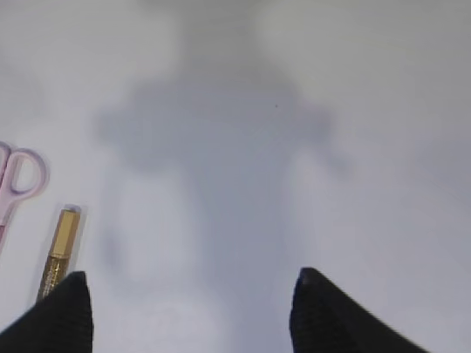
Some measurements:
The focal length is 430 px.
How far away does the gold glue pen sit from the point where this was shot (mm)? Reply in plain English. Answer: About 292 mm.
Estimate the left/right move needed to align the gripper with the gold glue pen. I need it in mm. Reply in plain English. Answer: Just about 86 mm left.
